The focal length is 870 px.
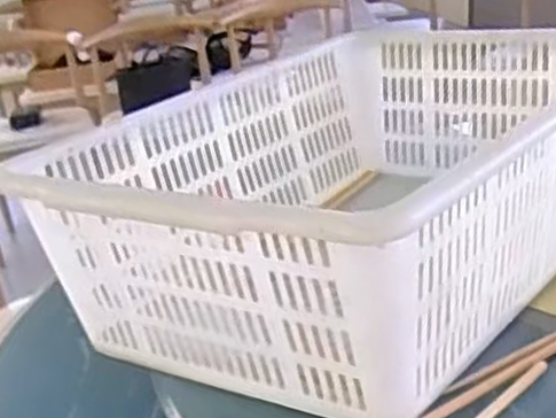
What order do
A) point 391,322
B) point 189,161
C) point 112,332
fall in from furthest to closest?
point 189,161 → point 112,332 → point 391,322

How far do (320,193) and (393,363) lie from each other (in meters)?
0.411

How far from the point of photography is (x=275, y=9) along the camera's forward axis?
2520 millimetres

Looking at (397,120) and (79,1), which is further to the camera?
(79,1)

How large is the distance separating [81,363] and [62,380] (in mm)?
27

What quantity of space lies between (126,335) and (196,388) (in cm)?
6.9

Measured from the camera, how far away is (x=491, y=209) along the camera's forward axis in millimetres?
563

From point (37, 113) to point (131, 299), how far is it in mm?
1768

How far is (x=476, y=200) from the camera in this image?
539mm

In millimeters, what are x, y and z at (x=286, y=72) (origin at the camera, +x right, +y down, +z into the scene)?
(9, -134, 873)

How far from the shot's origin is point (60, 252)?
68.4 cm

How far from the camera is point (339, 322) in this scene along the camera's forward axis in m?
0.517

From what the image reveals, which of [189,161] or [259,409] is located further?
[189,161]

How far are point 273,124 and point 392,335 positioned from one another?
1.288 feet

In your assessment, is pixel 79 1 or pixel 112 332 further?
pixel 79 1

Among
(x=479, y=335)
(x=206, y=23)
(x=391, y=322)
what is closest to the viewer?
(x=391, y=322)

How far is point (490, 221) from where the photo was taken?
567 millimetres

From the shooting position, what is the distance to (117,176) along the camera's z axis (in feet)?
2.393

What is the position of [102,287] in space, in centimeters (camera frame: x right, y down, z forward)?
(-13.3, 6.0, 67.5)

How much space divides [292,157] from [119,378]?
287 mm

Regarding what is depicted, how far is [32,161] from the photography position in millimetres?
680

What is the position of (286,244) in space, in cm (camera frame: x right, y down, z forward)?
(0.5, 2.1, 50.9)

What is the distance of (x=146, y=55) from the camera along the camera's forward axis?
225.2 centimetres
